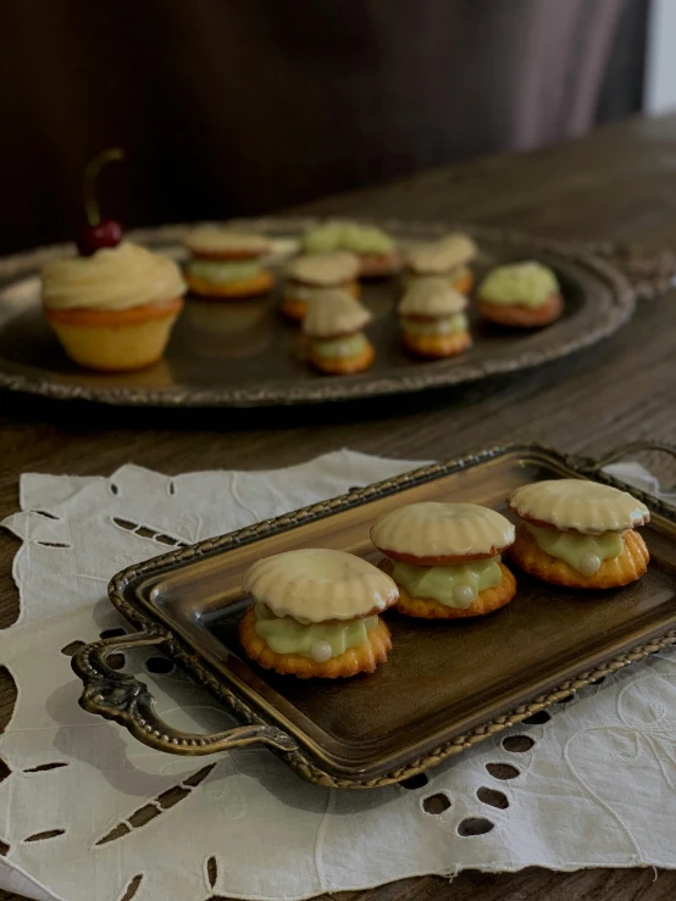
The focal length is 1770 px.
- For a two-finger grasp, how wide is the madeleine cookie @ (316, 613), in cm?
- Close to 5.5 cm.
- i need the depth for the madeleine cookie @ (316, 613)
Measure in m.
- Its depth is about 0.691 m.
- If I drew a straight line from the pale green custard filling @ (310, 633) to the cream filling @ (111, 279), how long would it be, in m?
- Roughly 0.401 m.
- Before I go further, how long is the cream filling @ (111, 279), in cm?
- Roughly 8.1 cm.
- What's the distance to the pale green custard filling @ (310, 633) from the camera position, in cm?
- The depth is 70.3 cm.
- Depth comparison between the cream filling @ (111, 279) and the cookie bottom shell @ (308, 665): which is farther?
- The more distant is the cream filling.
